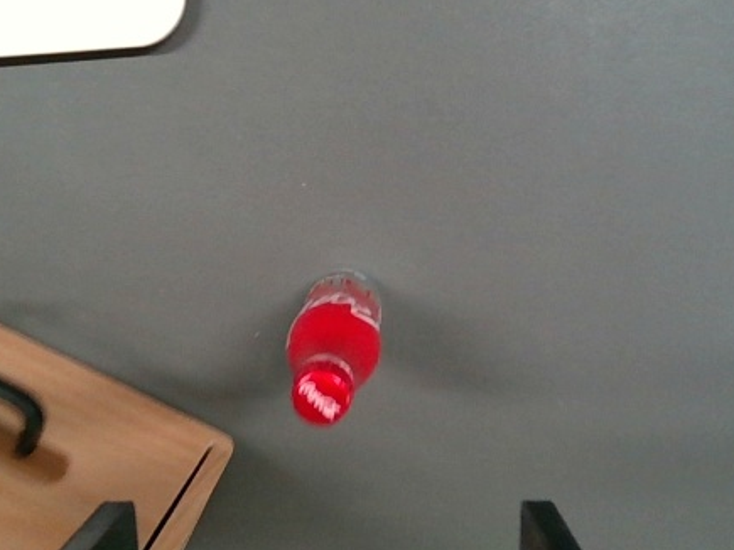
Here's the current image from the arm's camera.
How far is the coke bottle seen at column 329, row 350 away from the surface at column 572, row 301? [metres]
Roughly 0.223 metres

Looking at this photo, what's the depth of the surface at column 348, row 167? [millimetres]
Roughly 462 millimetres

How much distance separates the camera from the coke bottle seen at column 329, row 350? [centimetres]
Roughly 34.2 centimetres

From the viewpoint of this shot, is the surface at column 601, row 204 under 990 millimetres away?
Yes

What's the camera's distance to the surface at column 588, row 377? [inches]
Roughly 19.5 inches

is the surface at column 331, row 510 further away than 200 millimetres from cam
Yes

